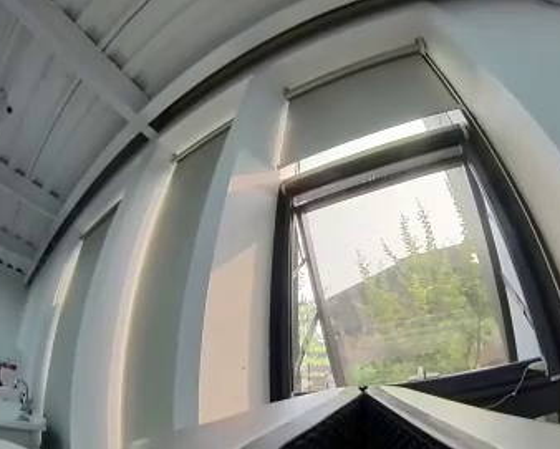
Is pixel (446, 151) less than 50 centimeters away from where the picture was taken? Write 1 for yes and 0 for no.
0

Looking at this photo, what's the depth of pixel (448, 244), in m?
0.732

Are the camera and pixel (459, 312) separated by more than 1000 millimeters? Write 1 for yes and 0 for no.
0

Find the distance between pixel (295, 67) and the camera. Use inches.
49.2

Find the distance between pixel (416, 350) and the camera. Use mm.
715

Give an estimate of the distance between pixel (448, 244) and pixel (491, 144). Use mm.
368

